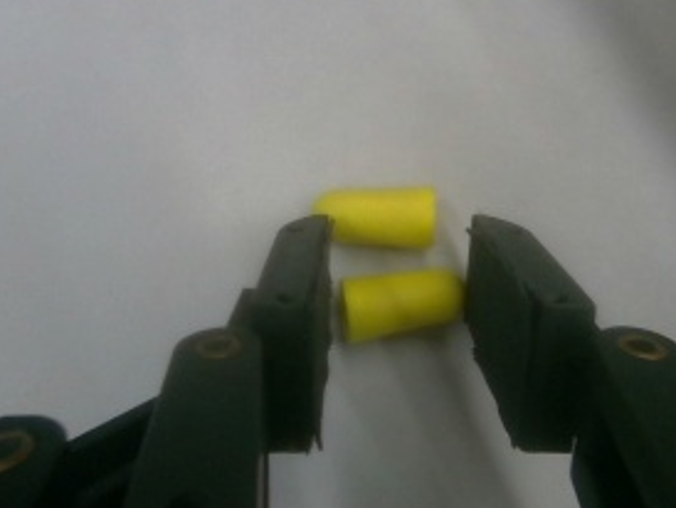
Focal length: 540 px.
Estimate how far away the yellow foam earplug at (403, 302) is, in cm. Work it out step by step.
Physical span ≈ 1.1 cm
Edge pixels: (400, 275), (406, 329)
Span in the image = sqrt((406 - 400)^2 + (329 - 275)^2) = 54 px
Depth = focal length * physical span / span in the image = 540 * 1.1 / 54 = 11.0 cm
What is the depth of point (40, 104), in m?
0.122
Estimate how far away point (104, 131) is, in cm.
12.1
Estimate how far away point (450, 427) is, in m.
0.108
